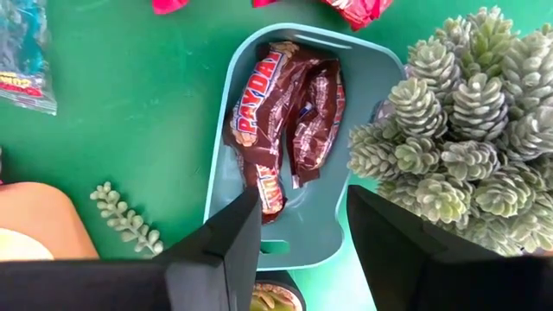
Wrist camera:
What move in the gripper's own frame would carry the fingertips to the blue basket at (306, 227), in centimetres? right by 1 centimeter, then down by 8 centimeters, then forward by 10 centimeters
